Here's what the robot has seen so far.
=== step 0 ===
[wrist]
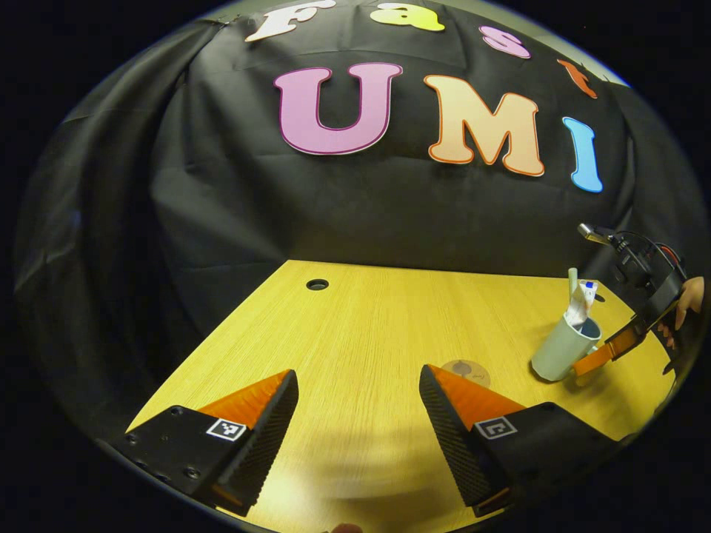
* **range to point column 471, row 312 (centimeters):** 42
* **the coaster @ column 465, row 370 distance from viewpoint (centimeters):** 28
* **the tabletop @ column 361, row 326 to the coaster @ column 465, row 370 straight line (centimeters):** 19
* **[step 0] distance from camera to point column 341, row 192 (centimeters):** 55
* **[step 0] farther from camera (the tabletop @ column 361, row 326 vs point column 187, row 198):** point column 187, row 198
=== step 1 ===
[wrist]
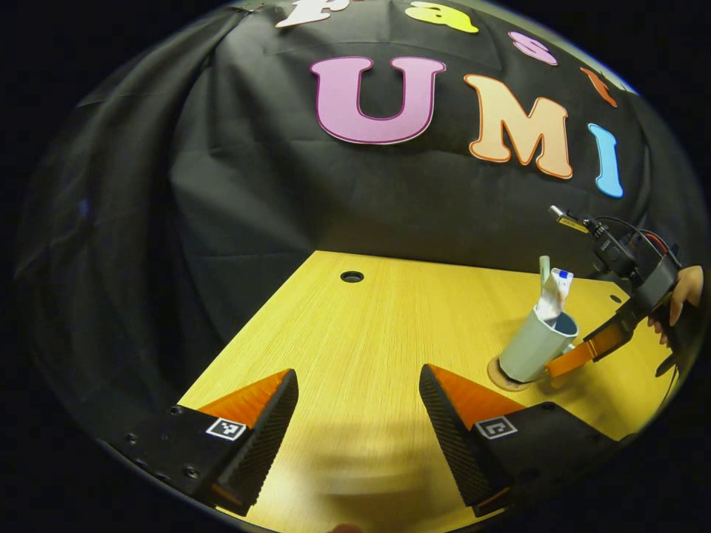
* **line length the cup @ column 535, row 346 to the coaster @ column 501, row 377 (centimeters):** 8
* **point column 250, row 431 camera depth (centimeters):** 7
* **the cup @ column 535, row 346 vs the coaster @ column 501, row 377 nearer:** cup
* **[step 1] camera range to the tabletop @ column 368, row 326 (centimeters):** 36
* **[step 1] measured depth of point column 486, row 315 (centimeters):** 38
